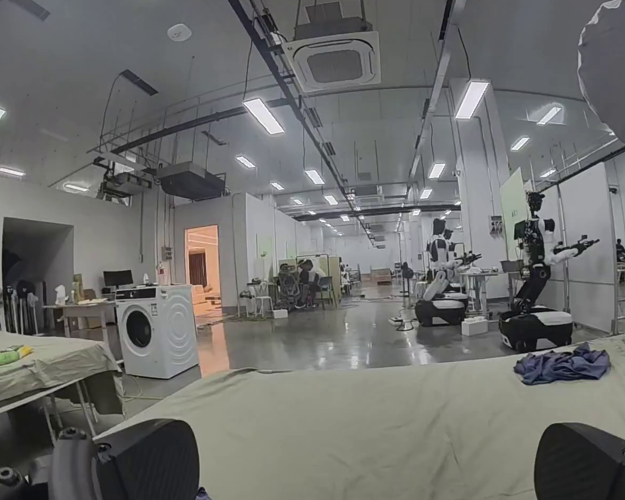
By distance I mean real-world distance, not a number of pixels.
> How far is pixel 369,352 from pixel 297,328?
2.1 metres.
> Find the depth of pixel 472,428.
0.5 metres.
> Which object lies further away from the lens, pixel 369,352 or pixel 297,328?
Pixel 297,328.
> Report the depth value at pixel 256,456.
0.5 metres.
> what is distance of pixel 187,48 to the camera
4.7 metres.
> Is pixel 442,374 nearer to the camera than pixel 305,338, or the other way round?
Pixel 442,374.
